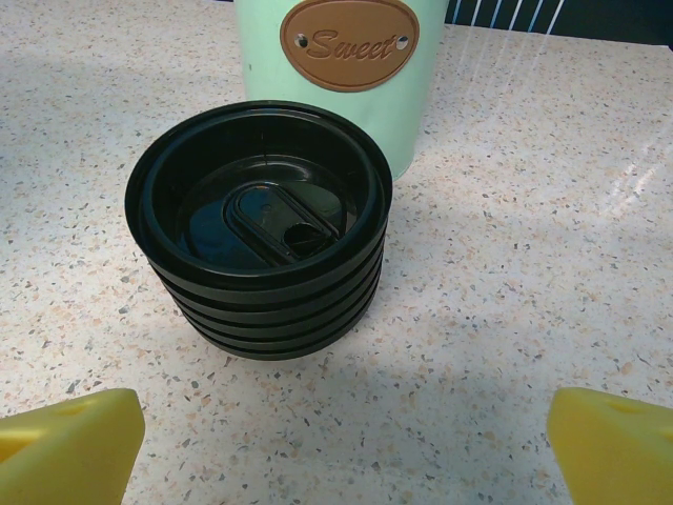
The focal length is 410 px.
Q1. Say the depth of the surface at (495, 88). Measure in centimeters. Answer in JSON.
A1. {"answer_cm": 32.5}

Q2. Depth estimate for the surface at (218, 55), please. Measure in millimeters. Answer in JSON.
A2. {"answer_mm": 332}

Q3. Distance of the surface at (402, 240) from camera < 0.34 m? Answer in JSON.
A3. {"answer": true}

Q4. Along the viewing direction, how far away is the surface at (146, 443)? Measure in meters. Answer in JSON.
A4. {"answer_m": 0.151}

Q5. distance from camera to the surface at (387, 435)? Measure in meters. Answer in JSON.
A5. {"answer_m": 0.158}

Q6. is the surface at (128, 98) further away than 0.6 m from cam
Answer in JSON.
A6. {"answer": false}

